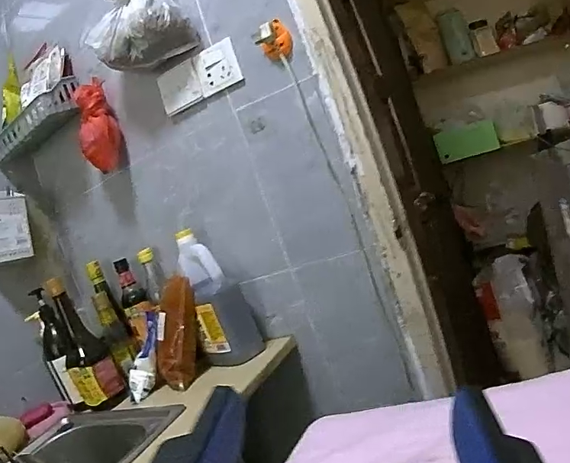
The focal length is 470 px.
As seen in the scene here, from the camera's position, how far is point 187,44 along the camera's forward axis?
0.796 metres

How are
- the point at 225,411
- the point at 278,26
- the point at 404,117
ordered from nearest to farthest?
the point at 225,411 < the point at 278,26 < the point at 404,117

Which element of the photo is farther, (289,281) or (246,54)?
(289,281)

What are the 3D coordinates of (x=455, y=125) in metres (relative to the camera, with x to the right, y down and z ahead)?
(0.675, -0.441, 1.780)

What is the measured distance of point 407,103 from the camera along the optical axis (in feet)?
5.083

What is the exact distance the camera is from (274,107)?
78.2cm

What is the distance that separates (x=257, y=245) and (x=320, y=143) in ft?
0.711

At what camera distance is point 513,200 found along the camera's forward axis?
1.748 metres

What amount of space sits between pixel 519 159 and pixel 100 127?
159.7cm

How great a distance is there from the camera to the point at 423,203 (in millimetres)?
1457

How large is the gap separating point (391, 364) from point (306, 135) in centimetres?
42.9

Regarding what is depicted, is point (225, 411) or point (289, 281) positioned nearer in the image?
point (225, 411)

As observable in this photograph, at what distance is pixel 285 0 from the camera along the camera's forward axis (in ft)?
2.412

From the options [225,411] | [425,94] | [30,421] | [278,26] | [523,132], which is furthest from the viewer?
[425,94]

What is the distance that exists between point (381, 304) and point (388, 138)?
1.005 feet

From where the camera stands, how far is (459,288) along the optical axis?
1487 millimetres

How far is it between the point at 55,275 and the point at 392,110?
1.120 meters

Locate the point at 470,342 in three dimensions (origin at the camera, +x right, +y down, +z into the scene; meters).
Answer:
(0.622, 0.369, 1.462)

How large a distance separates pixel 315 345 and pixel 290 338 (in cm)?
4.9

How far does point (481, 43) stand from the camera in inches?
68.63

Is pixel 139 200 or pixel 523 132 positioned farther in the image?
pixel 523 132

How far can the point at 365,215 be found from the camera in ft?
2.513

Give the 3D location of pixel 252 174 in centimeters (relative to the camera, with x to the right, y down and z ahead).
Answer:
(-5.7, -10.1, 82.3)
